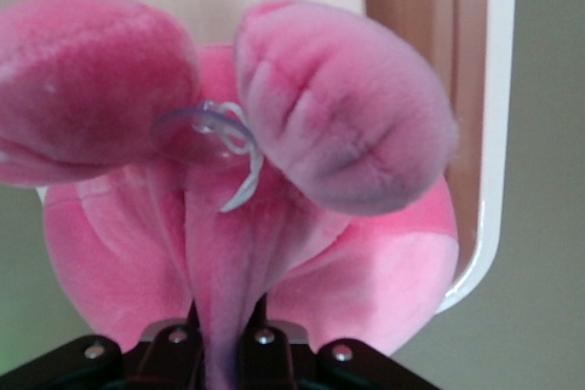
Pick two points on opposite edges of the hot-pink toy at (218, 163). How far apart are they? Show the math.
Physical span ≈ 14.0 cm
Endpoints: (60, 281), (393, 34)
Span in pixels = √((393 − 60)² + (281 − 34)²) = 415 px
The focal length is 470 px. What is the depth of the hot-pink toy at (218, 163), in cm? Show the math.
Distance = focal length × physical span / span in pixels = 470 × 14.0 / 415 = 15.9 cm
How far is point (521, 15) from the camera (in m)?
0.335
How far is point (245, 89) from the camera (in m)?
0.135
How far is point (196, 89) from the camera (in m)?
0.151
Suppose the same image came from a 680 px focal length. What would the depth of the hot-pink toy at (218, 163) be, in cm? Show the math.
Distance = focal length × physical span / span in pixels = 680 × 14.0 / 415 = 22.9 cm
